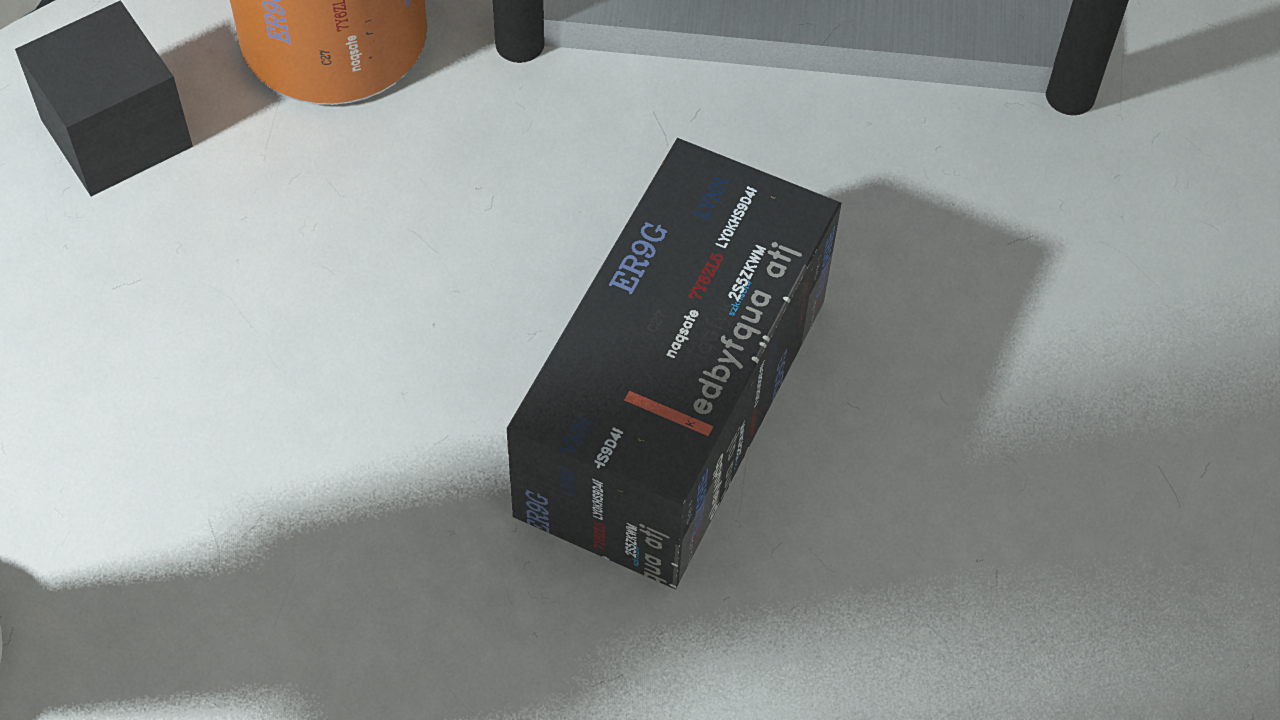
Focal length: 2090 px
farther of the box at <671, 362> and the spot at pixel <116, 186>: spot at pixel <116, 186>
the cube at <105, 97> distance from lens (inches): 30
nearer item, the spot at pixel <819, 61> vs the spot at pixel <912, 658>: spot at pixel <912, 658>
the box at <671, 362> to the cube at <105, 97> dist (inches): 9
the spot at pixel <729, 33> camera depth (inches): 32
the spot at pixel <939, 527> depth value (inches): 29
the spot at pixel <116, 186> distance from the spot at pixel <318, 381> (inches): 5
